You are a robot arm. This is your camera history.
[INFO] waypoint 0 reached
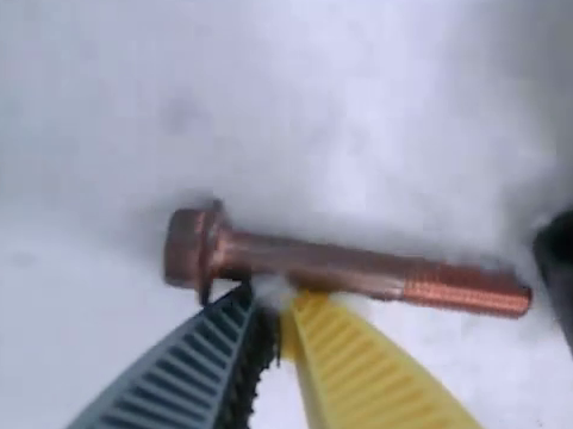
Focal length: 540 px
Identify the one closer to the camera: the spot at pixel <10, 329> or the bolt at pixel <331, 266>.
the bolt at pixel <331, 266>

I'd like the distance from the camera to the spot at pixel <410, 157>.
11.2 cm

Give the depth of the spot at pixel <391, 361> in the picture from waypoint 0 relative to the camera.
9.9 cm

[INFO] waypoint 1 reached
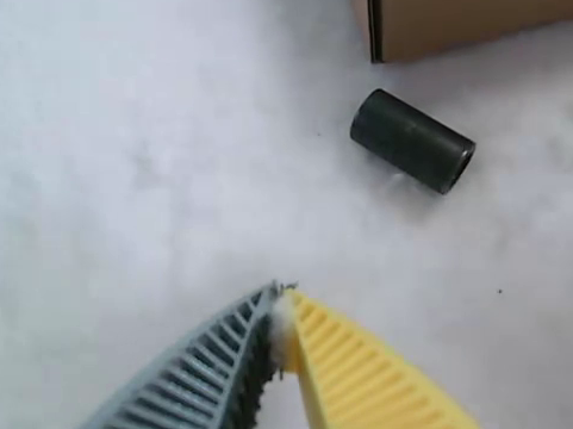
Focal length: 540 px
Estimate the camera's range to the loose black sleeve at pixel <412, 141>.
16.2 cm

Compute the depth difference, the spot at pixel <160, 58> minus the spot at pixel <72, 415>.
4.0 cm

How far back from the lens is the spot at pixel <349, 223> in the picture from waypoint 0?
12.0 cm

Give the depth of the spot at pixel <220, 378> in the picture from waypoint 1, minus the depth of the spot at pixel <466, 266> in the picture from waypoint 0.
-2.5 cm

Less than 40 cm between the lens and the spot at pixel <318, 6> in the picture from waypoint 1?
yes

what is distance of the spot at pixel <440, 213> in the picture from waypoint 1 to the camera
16.8 cm

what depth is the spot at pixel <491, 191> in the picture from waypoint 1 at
16.6 cm

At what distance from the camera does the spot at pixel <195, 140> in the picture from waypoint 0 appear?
11.2 cm

